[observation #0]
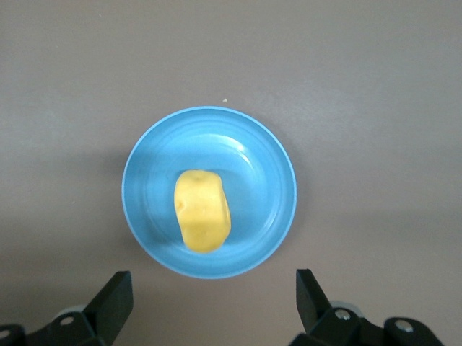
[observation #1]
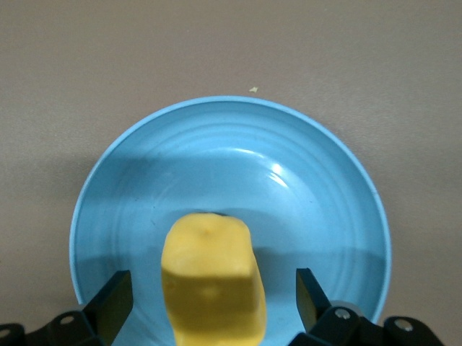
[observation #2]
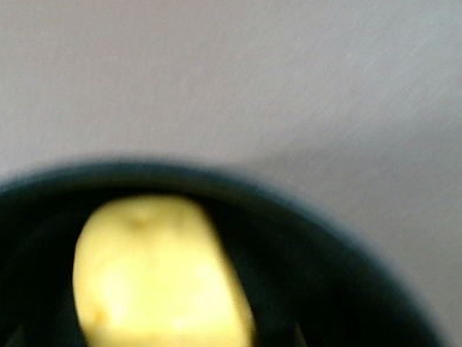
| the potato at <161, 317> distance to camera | 5 inches |
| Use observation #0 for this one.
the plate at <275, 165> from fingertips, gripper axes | 2 inches right / 2 inches up / 6 inches forward |
